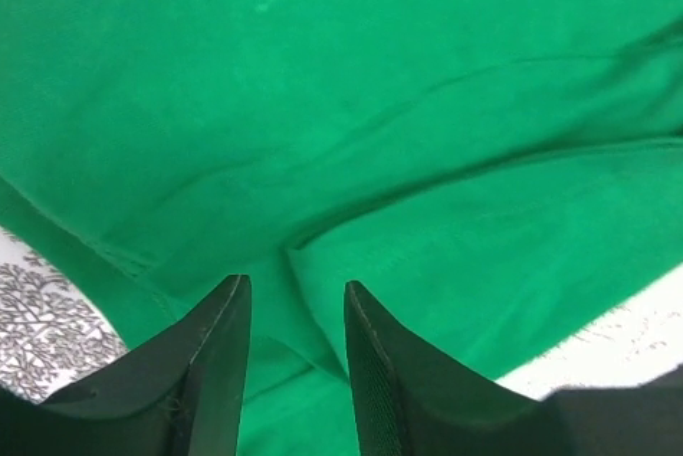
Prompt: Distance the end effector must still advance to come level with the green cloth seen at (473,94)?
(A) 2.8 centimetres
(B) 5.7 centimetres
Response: (B)

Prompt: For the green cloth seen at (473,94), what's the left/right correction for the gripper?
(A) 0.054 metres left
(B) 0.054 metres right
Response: (B)

